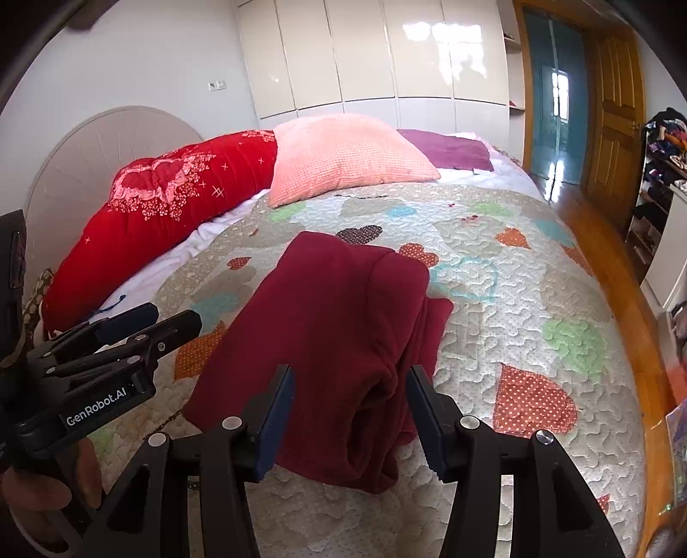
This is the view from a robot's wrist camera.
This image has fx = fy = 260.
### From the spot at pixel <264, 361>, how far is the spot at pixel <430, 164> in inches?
22.7 inches.

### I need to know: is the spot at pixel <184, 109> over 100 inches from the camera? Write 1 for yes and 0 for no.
0

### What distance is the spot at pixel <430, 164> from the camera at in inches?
21.4 inches.

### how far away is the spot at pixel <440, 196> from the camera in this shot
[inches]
20.0 inches.

